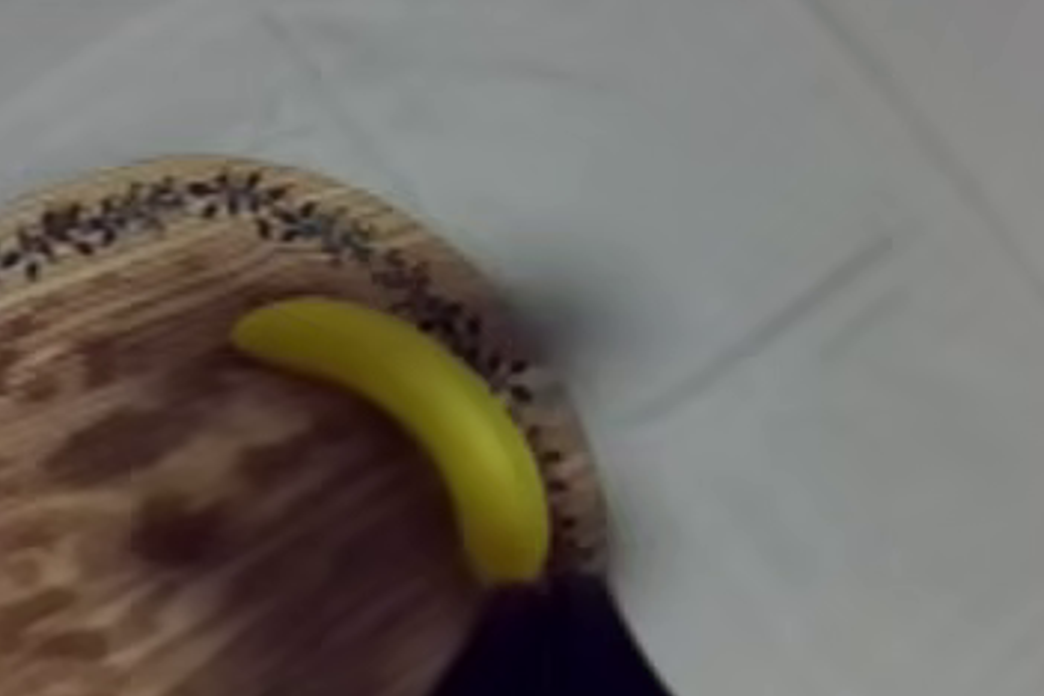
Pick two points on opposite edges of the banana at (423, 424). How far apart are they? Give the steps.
Actual size ≈ 12.6 cm
Endpoints: (291, 299), (548, 543)
Apparent size = sqrt((548 - 291)^2 + (543 - 299)^2) = 354 px
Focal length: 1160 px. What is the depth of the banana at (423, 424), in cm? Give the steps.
Distance from the camera = focal length * actual size / apparent size = 1160 * 12.6 / 354 = 41.3 cm
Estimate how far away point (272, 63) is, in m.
0.44
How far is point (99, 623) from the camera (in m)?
0.38
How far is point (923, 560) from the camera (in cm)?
45.9
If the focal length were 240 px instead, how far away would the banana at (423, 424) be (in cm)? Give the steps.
Distance from the camera = focal length * actual size / apparent size = 240 * 12.6 / 354 = 8.5 cm
